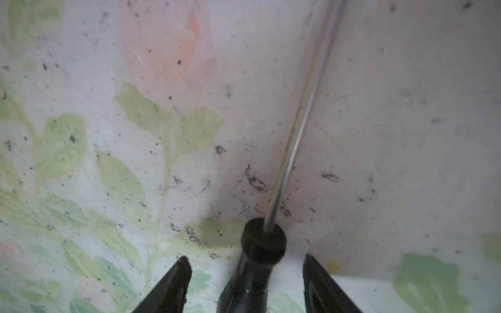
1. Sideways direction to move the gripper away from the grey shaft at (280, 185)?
Left.
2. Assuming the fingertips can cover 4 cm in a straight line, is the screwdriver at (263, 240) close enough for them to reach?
Yes.
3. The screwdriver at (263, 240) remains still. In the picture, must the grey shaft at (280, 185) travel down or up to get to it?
Down.
